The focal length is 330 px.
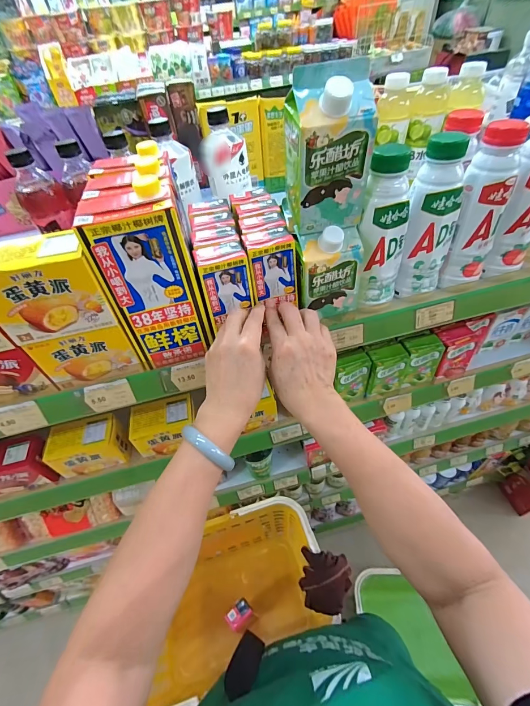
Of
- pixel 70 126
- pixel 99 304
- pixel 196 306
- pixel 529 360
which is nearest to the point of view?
pixel 99 304

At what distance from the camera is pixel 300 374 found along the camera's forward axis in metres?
0.36

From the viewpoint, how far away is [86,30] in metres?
1.71

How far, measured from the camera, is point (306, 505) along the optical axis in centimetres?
99.3

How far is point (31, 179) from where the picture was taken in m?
0.47

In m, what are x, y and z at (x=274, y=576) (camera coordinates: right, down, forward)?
(0.027, 0.609, 0.895)

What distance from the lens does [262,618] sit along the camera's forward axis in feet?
2.76

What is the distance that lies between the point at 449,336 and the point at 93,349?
0.57 meters

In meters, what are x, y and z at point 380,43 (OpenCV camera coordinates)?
(0.581, -1.557, 1.650)

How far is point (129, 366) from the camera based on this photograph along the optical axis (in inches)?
16.50

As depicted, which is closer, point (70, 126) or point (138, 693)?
point (138, 693)

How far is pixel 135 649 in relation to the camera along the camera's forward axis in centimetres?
25.9

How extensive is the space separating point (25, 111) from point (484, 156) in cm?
75.4

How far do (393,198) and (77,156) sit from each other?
434mm

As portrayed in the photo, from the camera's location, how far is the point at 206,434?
0.34 metres

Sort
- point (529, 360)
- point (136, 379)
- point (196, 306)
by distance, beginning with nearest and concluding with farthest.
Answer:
point (196, 306), point (136, 379), point (529, 360)

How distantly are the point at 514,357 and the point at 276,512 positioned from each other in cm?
64.3

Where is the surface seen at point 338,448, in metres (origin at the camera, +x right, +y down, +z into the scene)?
(0.077, 0.101, 0.346)

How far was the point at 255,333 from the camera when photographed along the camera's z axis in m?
0.36

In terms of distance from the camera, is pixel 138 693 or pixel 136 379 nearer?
pixel 138 693

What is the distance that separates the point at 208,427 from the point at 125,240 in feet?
0.66

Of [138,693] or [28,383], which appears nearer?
[138,693]

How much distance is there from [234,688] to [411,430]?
0.64 m
